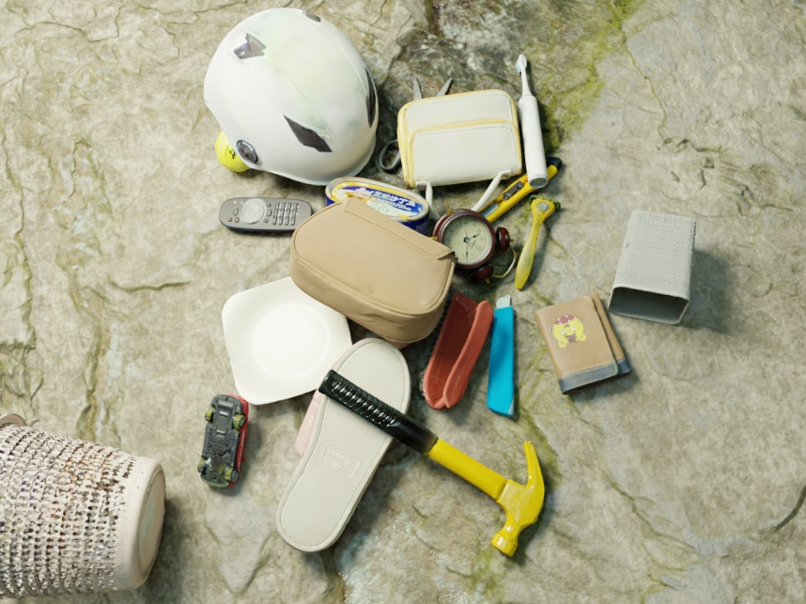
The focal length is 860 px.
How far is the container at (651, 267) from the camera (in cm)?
107.2
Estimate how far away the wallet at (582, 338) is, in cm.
108.0
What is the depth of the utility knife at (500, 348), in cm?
109.7
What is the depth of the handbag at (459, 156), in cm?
117.1
